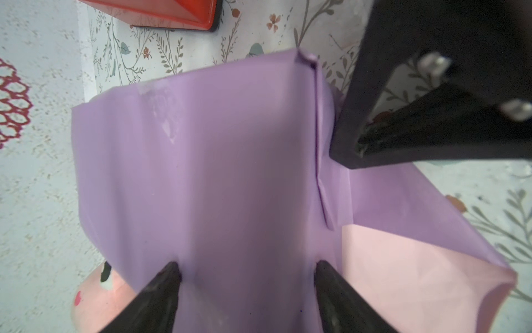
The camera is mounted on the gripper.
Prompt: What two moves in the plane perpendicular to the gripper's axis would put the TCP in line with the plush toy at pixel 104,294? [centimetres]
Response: 17.7 left, then 14.8 down

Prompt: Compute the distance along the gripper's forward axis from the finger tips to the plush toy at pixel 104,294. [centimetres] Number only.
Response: 7.9

